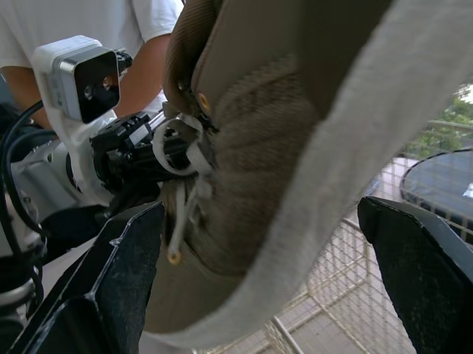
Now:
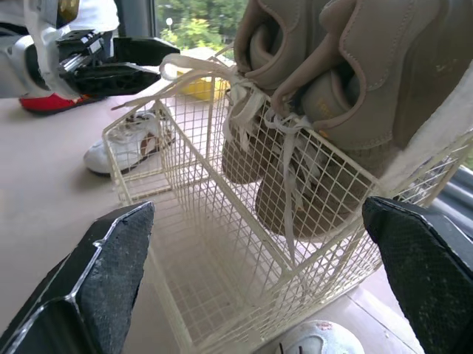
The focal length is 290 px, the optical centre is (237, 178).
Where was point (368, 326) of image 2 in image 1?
out of view
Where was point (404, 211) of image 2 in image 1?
on the gripper
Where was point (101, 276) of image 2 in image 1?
on the gripper
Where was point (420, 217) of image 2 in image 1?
on the gripper
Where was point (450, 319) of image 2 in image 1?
on the gripper
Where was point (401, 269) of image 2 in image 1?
on the gripper
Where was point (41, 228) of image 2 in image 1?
out of view
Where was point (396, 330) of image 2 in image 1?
out of view
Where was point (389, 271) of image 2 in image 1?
on the gripper
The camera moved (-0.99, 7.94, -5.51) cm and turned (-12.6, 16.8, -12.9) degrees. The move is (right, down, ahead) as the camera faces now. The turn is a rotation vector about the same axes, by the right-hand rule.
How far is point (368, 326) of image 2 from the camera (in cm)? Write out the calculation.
Same point in image 1: out of view, so can't triangulate
Depth ≈ 28.0 cm
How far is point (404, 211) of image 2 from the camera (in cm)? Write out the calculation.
Same point in image 1: it moves with the camera, so can't triangulate
Depth ≈ 8.1 cm
